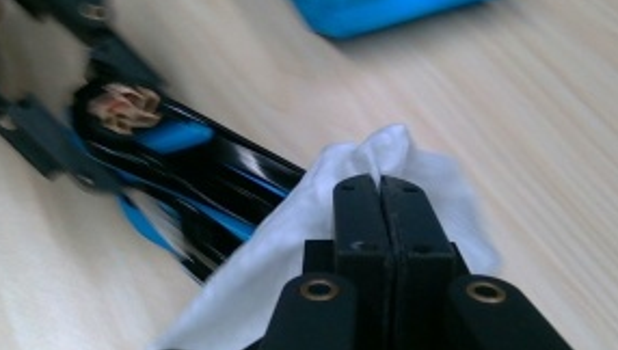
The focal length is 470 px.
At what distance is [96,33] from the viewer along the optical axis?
151 mm

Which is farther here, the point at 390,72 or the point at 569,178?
the point at 390,72

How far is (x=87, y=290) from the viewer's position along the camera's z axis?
0.567ft

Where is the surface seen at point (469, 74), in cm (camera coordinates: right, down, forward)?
(8.1, -5.1, 23.3)

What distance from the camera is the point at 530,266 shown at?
7.22 inches

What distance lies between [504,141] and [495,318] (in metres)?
0.17

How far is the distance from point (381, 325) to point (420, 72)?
0.592ft

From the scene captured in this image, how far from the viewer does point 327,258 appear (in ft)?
0.27

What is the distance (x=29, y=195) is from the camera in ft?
0.63

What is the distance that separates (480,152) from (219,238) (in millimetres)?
123

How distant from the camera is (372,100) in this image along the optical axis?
8.75 inches

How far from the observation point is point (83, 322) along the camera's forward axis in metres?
0.17

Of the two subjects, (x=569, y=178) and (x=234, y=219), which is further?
(x=569, y=178)

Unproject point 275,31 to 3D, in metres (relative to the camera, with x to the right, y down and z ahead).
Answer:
(-0.017, -0.074, 0.242)

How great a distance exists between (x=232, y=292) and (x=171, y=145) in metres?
0.05

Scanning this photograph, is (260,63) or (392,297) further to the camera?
(260,63)

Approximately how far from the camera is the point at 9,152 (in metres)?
0.20
